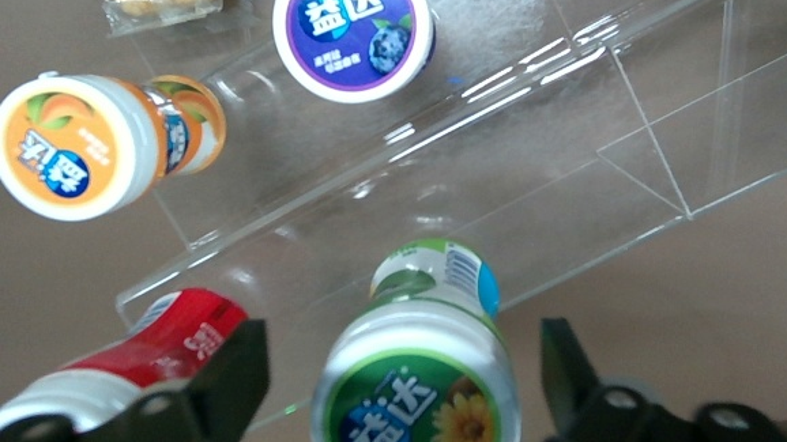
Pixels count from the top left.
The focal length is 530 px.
green gum visible: yes
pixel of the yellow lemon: no yellow lemon in this image
